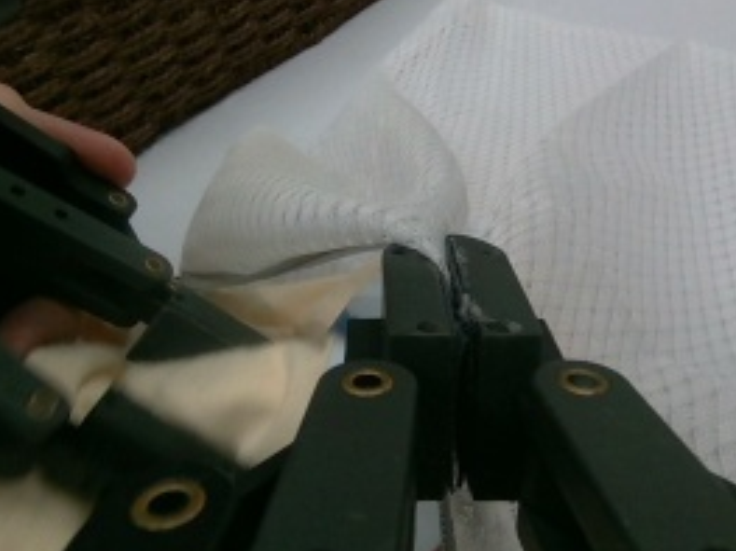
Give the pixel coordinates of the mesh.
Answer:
[720,213]

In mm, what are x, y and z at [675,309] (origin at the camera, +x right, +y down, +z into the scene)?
(100, 11, 192)

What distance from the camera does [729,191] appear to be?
221 mm

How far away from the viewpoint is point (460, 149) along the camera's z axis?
274 millimetres

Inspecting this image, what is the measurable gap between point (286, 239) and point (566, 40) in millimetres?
232

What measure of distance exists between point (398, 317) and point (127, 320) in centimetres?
8.6

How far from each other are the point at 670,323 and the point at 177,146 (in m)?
0.252

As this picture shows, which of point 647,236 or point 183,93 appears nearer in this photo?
point 647,236

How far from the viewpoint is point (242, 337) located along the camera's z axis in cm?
14.8

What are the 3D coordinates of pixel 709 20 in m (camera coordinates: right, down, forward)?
(0.179, -0.133, 0.305)

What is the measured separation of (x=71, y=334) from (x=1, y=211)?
0.034 m

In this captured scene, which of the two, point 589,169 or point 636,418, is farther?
point 589,169

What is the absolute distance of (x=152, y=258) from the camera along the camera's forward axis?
0.490 feet

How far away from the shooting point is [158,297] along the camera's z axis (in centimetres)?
14.5

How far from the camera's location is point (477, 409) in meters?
0.080

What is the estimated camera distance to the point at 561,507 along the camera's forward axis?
6.9 centimetres

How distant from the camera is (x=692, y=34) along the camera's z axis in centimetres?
30.0

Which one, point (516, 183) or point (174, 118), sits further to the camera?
point (174, 118)
